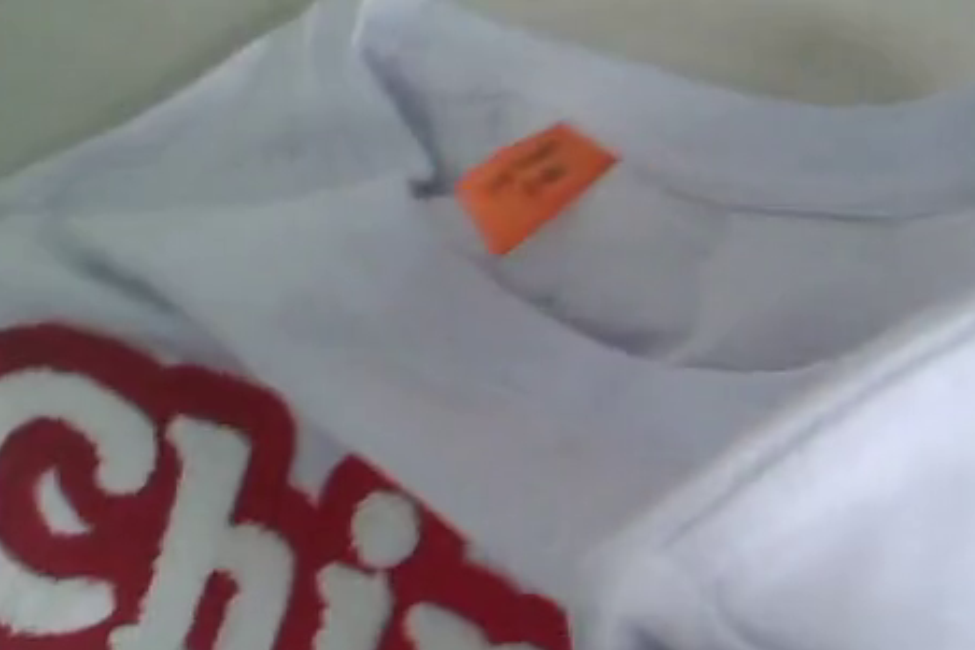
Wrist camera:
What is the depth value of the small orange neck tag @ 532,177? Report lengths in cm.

Around 23.0 cm

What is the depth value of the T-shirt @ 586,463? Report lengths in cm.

Around 21.1 cm

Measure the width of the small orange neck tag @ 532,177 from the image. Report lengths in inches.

Around 0.7 in

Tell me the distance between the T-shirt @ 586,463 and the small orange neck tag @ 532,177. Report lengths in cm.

Around 6.6 cm

